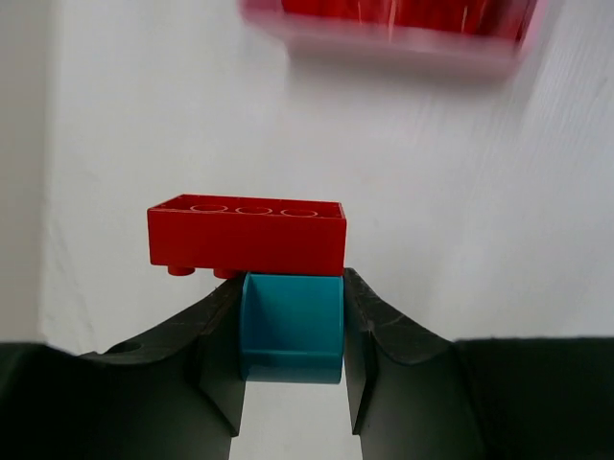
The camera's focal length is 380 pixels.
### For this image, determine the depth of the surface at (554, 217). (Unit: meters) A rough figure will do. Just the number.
0.24

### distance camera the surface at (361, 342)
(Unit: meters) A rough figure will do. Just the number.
0.08

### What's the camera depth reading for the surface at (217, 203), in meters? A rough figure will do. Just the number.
0.12

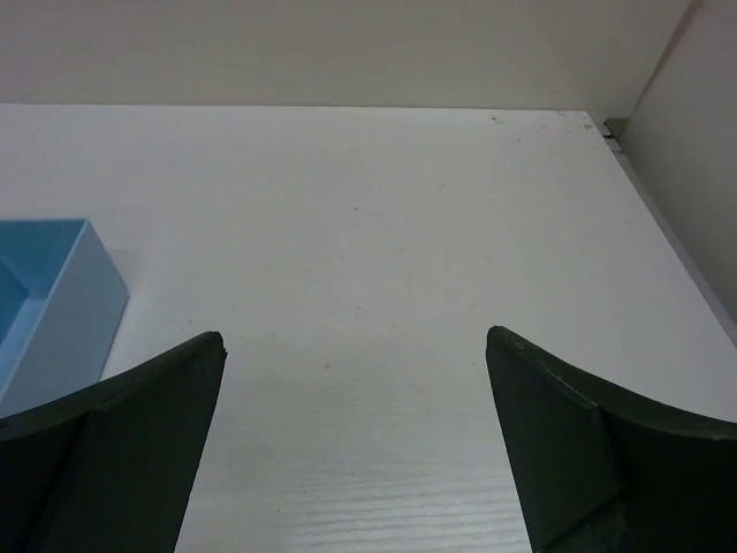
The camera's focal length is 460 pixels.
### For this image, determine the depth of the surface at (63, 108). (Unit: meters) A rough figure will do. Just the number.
0.48

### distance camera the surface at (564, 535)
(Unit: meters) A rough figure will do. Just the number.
0.09

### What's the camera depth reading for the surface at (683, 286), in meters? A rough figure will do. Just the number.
0.36

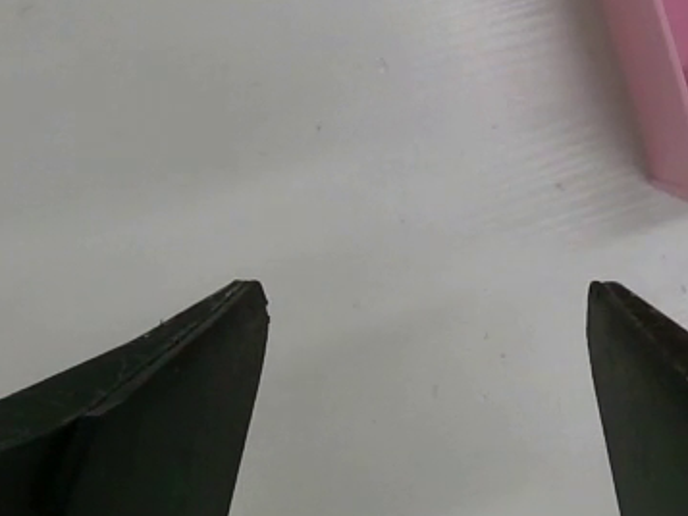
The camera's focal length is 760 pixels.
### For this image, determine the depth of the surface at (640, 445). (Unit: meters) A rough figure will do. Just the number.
0.10

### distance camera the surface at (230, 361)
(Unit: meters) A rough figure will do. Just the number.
0.13

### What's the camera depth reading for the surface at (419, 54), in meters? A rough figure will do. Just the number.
0.27

